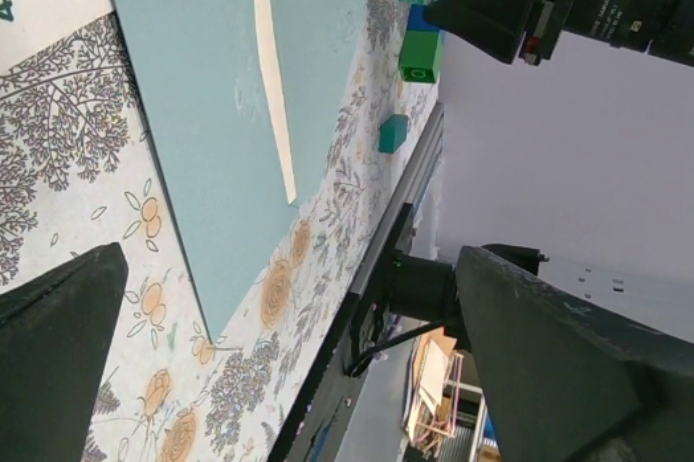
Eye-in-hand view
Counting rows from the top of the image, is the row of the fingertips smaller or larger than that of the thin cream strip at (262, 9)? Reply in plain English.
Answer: The row number is larger for the fingertips.
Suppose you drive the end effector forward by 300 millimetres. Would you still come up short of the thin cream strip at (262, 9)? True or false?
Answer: False.
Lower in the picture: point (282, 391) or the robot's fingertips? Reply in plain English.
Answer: Point (282, 391) is lower in the picture.
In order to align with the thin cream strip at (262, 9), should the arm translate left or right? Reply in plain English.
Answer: Aligning the TCP with the thin cream strip at (262, 9) requires a shift to the left.
